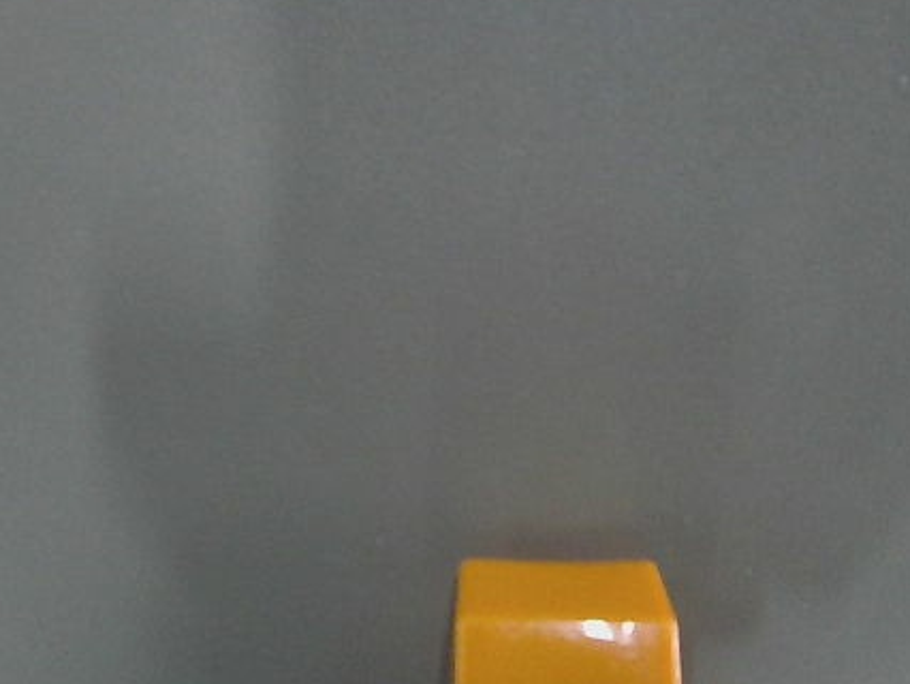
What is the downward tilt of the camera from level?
approx. 80°
